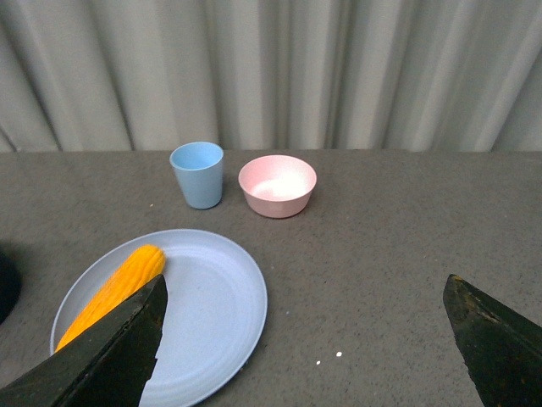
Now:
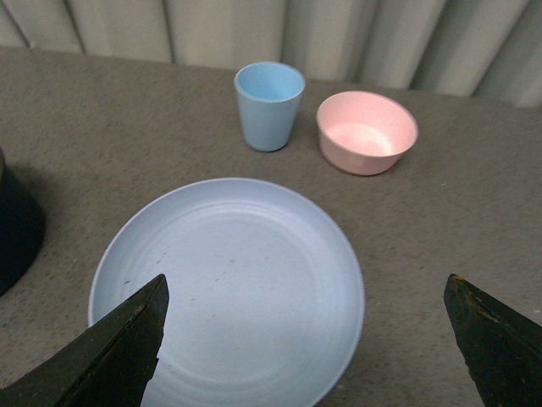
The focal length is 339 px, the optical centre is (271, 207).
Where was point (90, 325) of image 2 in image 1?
[51, 347]
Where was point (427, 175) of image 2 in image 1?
[334, 212]
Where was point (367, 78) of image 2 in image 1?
[292, 144]
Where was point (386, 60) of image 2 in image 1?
[302, 129]
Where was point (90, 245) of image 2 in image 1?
[57, 295]
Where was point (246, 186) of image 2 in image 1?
[181, 235]
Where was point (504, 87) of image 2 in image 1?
[400, 139]
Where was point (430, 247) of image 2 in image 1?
[333, 265]
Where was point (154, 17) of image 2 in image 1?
[114, 118]
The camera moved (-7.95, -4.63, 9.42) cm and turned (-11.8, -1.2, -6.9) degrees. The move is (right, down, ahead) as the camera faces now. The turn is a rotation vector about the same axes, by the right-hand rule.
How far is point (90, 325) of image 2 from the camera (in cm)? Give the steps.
In image 1: (51, 347)
Lens distortion: small
With the camera's turn undone = (51, 347) rotated by (11.8, 1.2, 6.9) degrees = (62, 245)
Parallax in y = 245 - 325 = -80 px
Pixels from centre = 245 - 207 = 38 px
Depth = (focal length * move down - pixels from centre * move ahead) / parallax = (339 * (-4.63) - 38 * 9.42) / (-80) = (-1569.57 - 357.96) / (-80) = -1927.53 / (-80) = 24.1 cm
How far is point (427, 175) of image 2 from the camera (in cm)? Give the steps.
In image 1: (334, 212)
Lens distortion: small
With the camera's turn undone = (334, 212) rotated by (11.8, 1.2, 6.9) degrees = (346, 150)
Parallax in x = 346 - 427 = -81 px
Pixels from centre = 346 - 271 = 75 px
Depth = (focal length * move right - pixels from centre * move ahead) / parallax = (339 * (-7.95) - 75 * 9.42) / (-81) = (-2695.05 - 706.5) / (-81) = -3401.55 / (-81) = 42.0 cm
